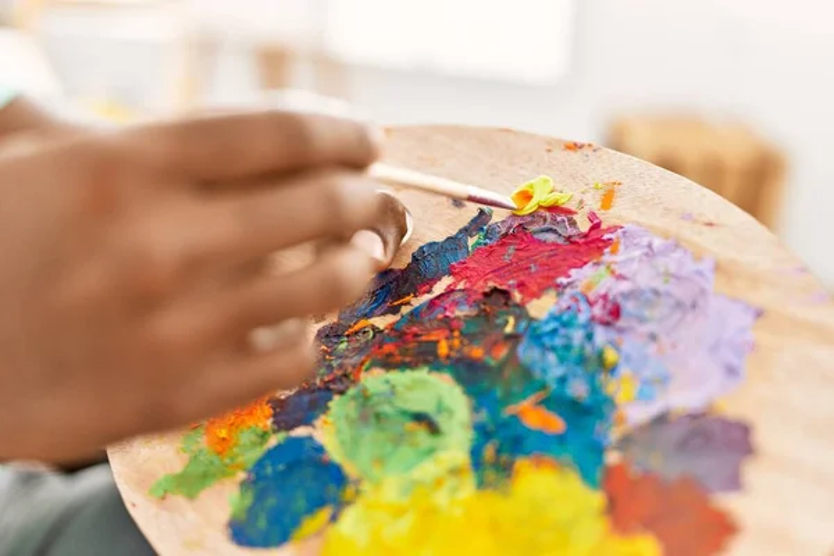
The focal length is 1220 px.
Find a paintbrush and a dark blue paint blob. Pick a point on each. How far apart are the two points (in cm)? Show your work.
Paintbrush: pixel (439, 186), depth ≈ 40.7 cm
Dark blue paint blob: pixel (416, 273), depth ≈ 42.9 cm
Difference across the image ≈ 3.0 cm
Depth difference = 42.9 - 40.7 = 2.2 cm
Straight-line distance = √(difference across the image² + depth difference²) = √(3.0² + 2.2²) = 3.7 cm
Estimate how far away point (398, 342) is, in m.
0.405
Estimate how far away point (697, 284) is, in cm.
37.9
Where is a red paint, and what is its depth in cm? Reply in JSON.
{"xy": [528, 263], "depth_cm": 41.2}
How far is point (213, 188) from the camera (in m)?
0.308
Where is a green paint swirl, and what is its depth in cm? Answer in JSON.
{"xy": [401, 427], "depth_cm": 37.7}
